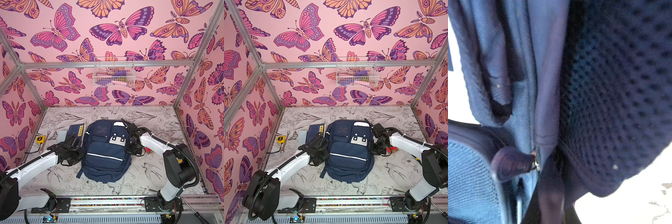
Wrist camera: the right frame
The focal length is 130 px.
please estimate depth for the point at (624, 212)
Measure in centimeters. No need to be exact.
16
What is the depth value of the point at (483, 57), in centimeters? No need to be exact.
6
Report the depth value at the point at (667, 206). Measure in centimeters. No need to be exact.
14
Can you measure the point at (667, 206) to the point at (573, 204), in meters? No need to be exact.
0.13
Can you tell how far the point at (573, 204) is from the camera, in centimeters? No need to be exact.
8
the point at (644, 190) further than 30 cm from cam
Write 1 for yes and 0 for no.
0
